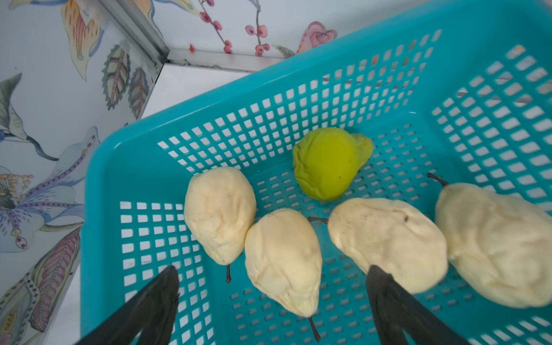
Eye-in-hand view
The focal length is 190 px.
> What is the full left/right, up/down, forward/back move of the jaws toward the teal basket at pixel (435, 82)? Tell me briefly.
157 millimetres to the right, 73 millimetres up and 139 millimetres forward.
